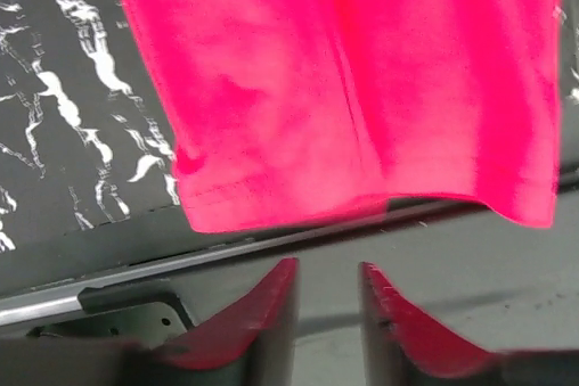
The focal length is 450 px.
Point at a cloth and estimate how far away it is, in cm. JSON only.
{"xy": [335, 77], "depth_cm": 18.8}
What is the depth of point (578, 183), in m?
0.207
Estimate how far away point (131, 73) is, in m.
0.215
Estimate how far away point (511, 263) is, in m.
0.227
